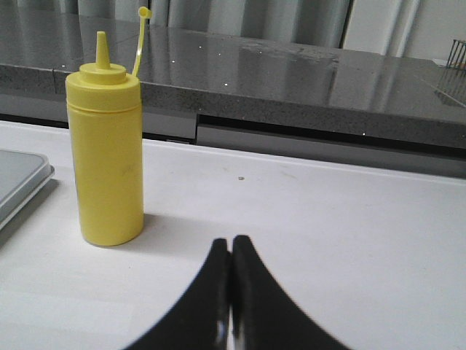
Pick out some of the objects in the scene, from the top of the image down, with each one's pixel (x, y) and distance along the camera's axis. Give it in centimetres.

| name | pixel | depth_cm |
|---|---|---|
| yellow squeeze bottle | [104, 105] | 29.3 |
| gray metal tray | [22, 174] | 39.5 |

